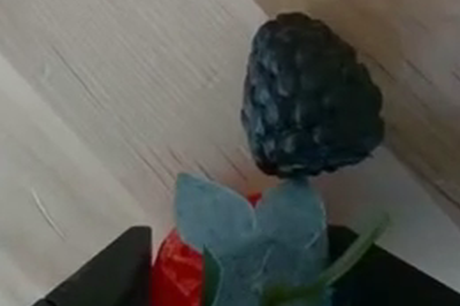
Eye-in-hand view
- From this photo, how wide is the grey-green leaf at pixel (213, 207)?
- 0.5 inches.
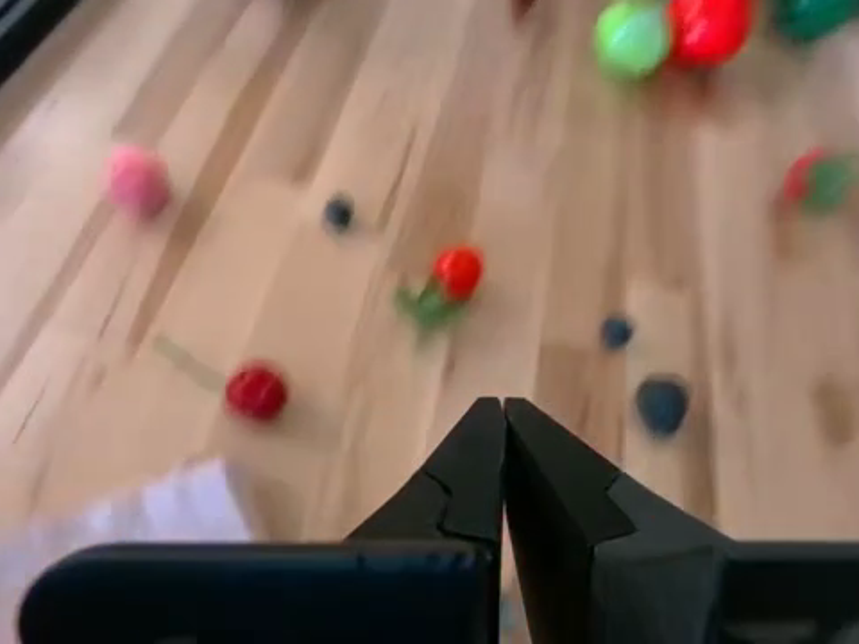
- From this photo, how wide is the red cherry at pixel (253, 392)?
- 1.0 inches.
